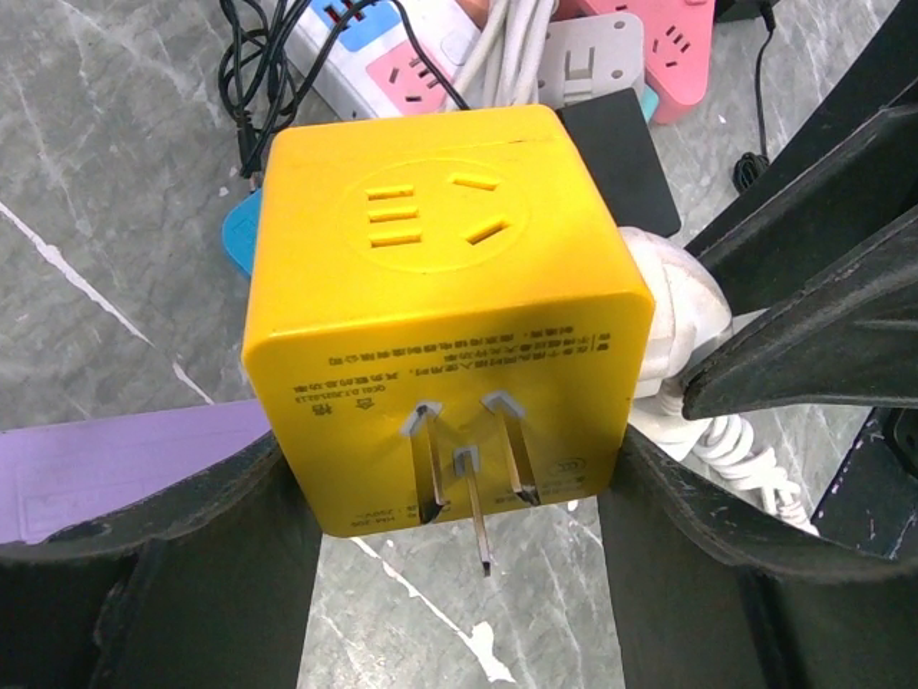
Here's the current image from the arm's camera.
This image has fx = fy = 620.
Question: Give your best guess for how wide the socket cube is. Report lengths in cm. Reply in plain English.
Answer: The physical width of the socket cube comes out to 5.7 cm.

